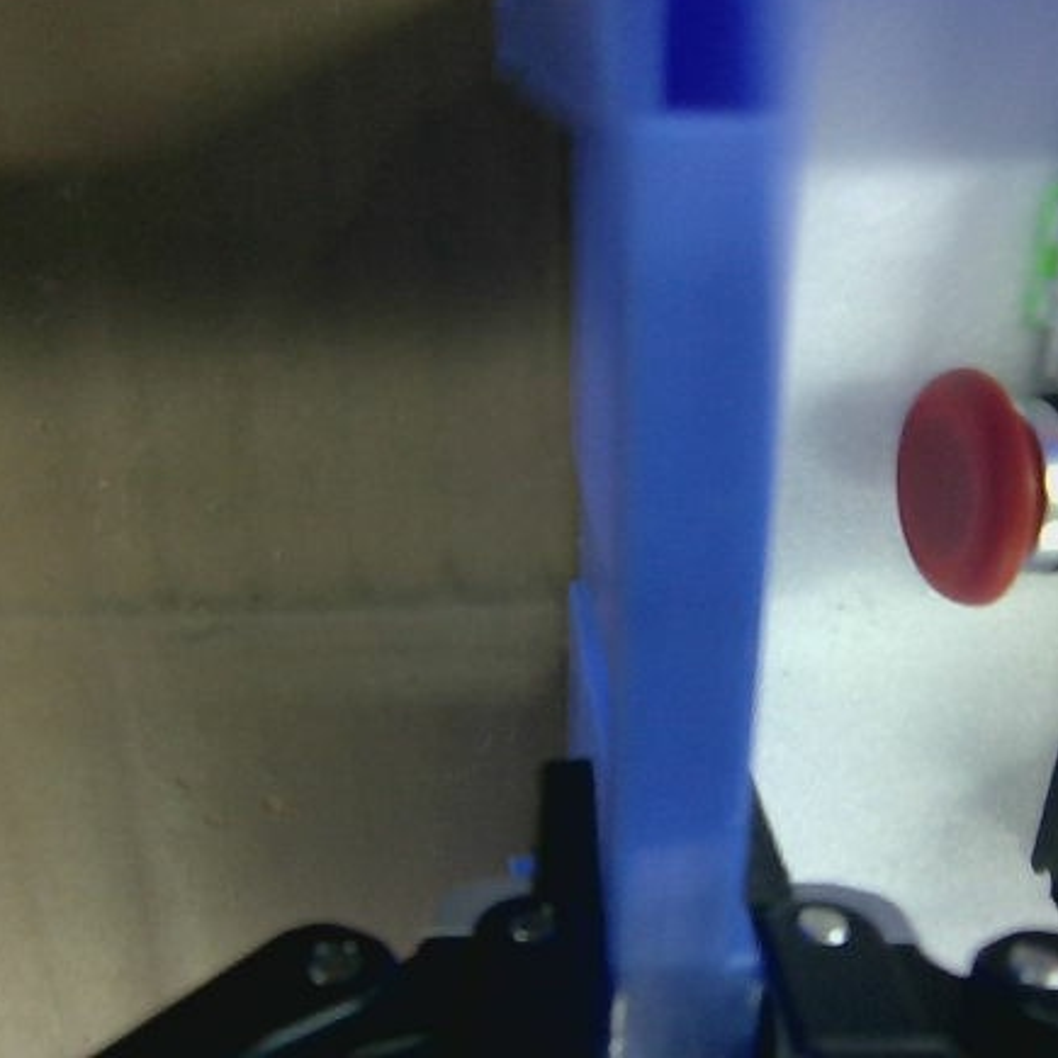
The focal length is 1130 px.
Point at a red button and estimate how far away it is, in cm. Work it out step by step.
Location: (971, 463)
Edge pixels: (971, 370), (971, 601)
Size in pixels = 601 - 370 = 231 px
Physical size: about 3.8 cm
Distance from the camera = focal length * physical size / size in pixels = 1130 * 3.8 / 231 = 18.6 cm
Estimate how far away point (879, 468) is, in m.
0.220
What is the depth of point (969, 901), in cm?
26.3
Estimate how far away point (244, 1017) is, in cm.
10.7
